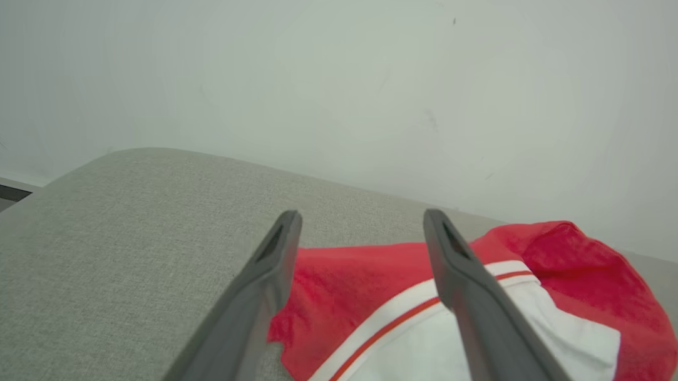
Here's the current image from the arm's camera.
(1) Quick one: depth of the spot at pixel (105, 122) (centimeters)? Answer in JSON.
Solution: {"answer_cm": 60.9}
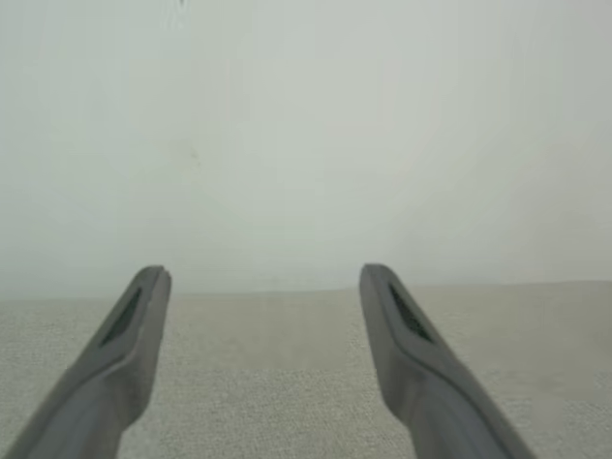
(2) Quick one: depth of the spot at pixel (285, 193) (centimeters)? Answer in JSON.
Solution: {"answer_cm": 60.0}
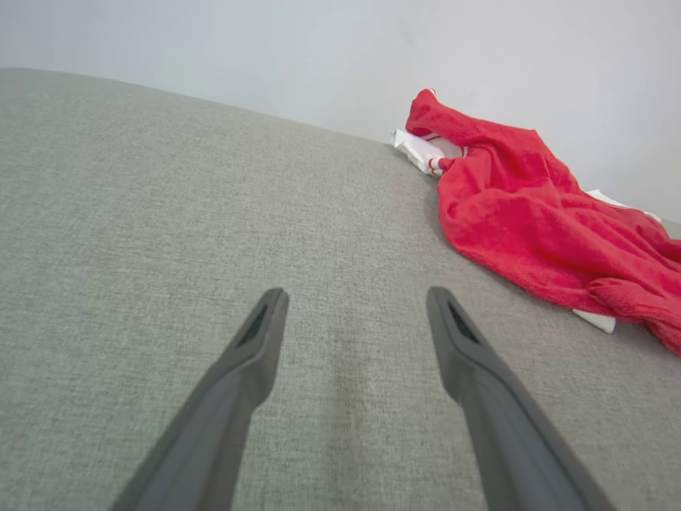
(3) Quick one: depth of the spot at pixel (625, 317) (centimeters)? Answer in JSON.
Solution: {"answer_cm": 20.8}
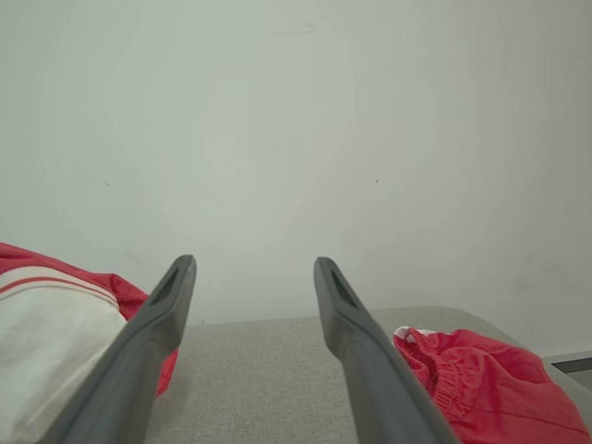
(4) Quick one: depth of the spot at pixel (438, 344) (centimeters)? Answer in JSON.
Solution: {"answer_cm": 34.0}
